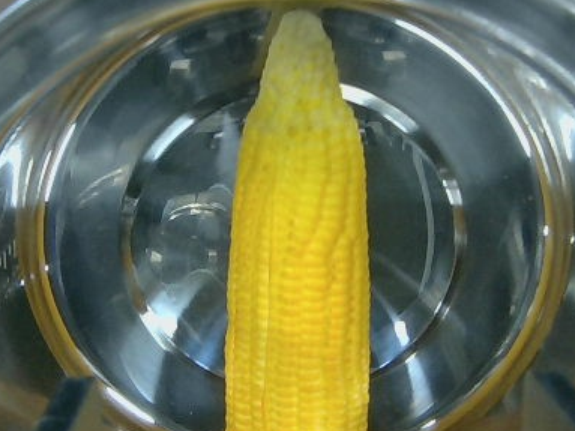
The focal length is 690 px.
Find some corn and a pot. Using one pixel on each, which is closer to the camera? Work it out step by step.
Corn: pixel (296, 344), depth ≈ 22.3 cm
Pot: pixel (42, 236), depth ≈ 26.0 cm
Depths: 22.3 < 26.0
Answer: corn
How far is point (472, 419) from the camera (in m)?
0.268
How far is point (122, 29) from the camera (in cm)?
16.7
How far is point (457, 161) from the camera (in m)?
0.256
